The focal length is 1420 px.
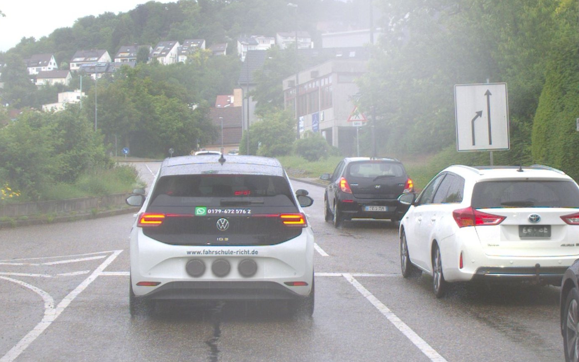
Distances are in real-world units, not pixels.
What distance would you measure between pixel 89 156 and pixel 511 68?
1201 centimetres

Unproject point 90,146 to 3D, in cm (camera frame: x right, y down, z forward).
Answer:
(-486, -83, 3460)

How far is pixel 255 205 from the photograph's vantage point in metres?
12.8

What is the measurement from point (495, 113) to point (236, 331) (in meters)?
21.8

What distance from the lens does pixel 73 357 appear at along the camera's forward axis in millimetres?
10781

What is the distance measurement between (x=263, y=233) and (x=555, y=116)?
55.5 ft

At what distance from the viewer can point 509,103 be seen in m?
33.9

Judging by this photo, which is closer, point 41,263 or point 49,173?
point 41,263

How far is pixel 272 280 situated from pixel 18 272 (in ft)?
22.2

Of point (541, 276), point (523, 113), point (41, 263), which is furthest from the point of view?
point (523, 113)

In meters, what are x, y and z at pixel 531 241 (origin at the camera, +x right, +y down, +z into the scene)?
(2.44, 0.61, 14.42)

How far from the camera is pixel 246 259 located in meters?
12.6

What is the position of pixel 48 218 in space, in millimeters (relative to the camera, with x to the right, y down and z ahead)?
(-5037, 774, 29554)

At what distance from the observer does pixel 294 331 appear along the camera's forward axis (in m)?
12.6

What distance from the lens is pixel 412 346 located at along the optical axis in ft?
38.7

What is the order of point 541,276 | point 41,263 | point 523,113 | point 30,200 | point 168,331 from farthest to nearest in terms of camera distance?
point 523,113
point 30,200
point 41,263
point 541,276
point 168,331

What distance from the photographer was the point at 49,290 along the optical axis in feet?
53.7

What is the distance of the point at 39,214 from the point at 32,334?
57.5ft

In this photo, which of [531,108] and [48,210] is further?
[531,108]

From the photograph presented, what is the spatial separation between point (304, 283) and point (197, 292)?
0.96m

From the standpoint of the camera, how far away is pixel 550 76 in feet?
116

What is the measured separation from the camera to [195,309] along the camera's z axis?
1267 cm

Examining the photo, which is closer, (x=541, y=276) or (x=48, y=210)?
(x=541, y=276)
